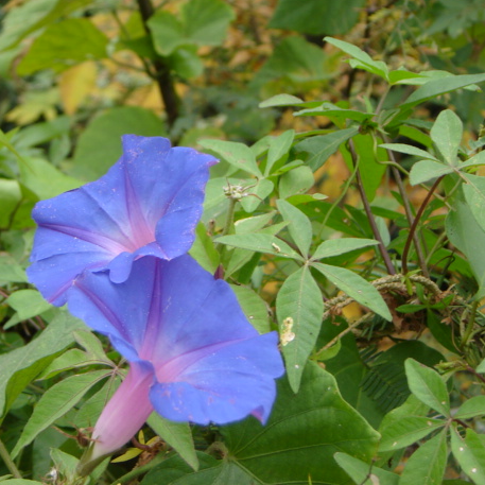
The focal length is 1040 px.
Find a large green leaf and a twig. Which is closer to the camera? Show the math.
Large green leaf: pixel (302, 321), depth ≈ 34.5 cm
Twig: pixel (370, 214), depth ≈ 41.9 cm
Comparison: 34.5 < 41.9
Answer: large green leaf
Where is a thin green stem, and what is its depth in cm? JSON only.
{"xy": [4, 454], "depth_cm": 38.1}
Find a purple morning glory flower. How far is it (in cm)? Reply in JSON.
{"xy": [176, 348], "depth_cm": 34.2}
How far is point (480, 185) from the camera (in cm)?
36.6
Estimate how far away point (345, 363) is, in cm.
40.8
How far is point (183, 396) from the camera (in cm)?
31.5
